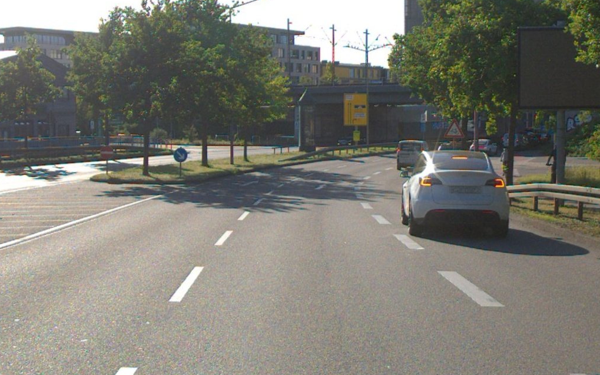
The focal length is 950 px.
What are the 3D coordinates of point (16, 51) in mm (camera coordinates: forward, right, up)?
(55598, -16592, 7587)

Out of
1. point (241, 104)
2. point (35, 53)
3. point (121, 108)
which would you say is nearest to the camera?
point (121, 108)

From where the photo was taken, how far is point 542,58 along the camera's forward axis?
25536mm

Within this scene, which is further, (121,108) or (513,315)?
(121,108)

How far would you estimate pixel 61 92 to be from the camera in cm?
5575

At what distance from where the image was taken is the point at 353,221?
22965mm

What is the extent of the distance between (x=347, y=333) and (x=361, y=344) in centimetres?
44

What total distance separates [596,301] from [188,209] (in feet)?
52.4

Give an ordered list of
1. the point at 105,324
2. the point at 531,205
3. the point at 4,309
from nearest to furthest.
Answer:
the point at 105,324, the point at 4,309, the point at 531,205

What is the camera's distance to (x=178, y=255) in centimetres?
1446

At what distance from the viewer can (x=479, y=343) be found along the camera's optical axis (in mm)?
7987

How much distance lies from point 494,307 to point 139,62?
31.2 meters

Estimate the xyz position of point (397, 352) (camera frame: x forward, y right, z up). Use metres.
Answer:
(7.58, 0.77, -1.25)

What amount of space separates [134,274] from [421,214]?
6.98m

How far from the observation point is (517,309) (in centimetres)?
995

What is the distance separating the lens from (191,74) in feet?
133

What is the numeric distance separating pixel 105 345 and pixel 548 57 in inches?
794

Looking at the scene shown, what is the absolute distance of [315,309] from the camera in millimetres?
9679

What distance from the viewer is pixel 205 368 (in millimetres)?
6885

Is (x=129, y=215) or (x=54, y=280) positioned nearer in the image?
(x=54, y=280)

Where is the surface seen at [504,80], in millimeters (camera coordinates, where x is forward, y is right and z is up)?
(29399, 6380, 3174)

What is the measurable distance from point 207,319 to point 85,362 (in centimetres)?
194

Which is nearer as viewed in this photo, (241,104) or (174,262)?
(174,262)
